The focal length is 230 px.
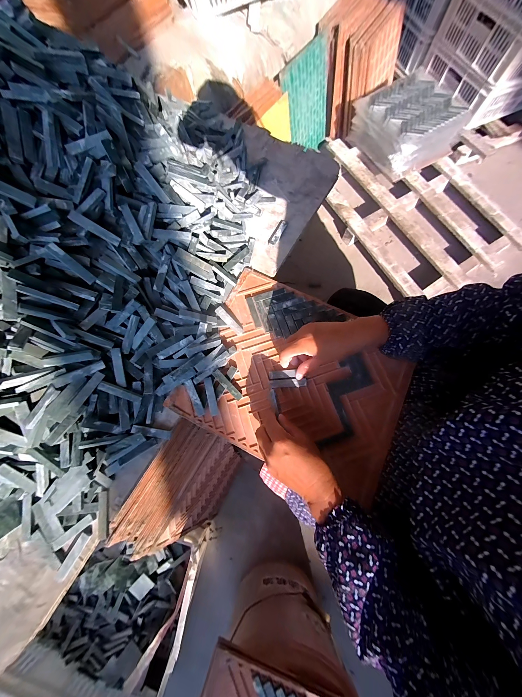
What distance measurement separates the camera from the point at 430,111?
84.6 cm

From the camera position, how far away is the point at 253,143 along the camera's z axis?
1.715 feet

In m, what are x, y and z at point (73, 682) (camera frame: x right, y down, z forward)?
(-0.392, 0.698, 0.473)

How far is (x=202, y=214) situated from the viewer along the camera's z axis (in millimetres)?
408

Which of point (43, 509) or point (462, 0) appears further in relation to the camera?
point (462, 0)

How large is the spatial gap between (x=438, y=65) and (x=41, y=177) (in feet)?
5.414

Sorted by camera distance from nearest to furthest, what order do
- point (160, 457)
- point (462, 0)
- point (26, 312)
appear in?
point (26, 312), point (160, 457), point (462, 0)

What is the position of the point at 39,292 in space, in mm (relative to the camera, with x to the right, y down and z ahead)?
(-285, -72, 290)

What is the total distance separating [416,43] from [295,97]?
829mm

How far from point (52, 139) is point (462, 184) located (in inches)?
52.57

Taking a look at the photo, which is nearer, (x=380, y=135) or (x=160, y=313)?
(x=160, y=313)

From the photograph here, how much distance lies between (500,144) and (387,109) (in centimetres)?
62.5

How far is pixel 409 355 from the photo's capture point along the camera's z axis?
1.004 feet

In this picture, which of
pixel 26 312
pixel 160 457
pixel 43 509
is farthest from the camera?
pixel 160 457

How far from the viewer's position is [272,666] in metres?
0.355

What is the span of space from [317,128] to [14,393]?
1.377m

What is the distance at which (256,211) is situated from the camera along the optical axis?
460 mm

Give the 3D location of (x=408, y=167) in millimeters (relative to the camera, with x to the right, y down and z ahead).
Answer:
(594, -727, 909)

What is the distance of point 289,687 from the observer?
34.6 cm

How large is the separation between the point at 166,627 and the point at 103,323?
2.341 ft

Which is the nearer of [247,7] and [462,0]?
[247,7]

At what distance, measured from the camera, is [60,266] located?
1.021ft

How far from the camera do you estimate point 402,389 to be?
0.383 metres
